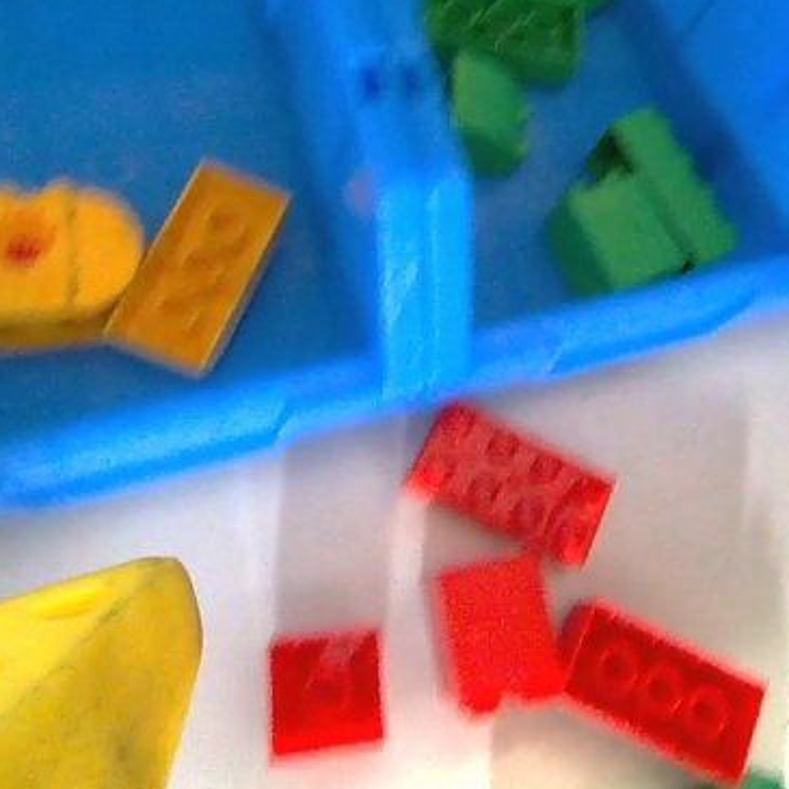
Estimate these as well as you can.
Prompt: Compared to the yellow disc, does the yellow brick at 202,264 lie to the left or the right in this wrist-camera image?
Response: right

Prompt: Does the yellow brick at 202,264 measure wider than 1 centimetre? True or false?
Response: true

